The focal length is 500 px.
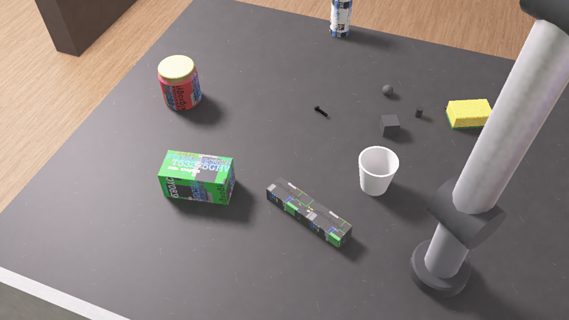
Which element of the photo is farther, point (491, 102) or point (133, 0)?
point (133, 0)

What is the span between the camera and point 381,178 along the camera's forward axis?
3.149 feet

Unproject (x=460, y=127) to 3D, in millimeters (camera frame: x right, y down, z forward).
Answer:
(400, -74, 1134)

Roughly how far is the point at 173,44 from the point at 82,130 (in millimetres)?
360

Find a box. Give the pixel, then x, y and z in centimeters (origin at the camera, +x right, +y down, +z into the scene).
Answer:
(197, 177), at (-16.8, 3.4, 96.8)

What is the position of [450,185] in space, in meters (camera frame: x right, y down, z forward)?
(0.248, 0.037, 0.746)

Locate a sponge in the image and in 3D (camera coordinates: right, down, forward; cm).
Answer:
(468,113), at (41.0, -10.3, 111.7)

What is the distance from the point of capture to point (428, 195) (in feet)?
3.343

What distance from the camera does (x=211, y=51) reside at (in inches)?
52.40

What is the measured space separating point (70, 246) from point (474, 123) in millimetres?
886

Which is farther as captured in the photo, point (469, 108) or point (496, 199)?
point (469, 108)

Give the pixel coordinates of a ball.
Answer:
(387, 90)

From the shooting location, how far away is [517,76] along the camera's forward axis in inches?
22.23

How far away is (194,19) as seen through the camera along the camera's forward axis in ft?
4.684

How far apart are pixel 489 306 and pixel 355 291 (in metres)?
0.231

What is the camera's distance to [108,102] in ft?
3.963

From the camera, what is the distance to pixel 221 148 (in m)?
1.108

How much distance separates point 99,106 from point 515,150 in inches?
36.99

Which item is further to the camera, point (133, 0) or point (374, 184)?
point (133, 0)

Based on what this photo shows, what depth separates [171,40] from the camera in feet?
4.473

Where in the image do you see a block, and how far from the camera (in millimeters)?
[389,125], 1100 millimeters
